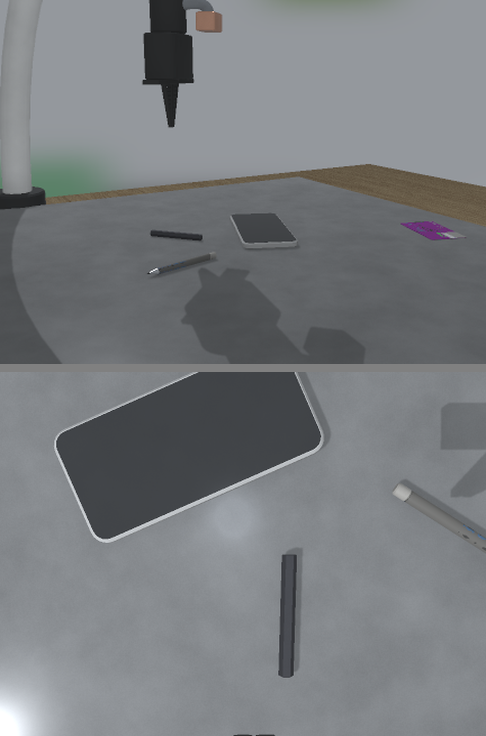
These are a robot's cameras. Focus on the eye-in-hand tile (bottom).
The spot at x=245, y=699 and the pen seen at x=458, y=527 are 0.16 m apart.
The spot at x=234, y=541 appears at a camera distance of 0.27 m.
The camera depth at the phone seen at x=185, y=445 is 0.26 m.
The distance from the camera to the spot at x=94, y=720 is 0.27 m.
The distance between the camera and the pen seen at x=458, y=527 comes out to 0.26 m.
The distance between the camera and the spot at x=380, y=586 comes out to 0.27 m.
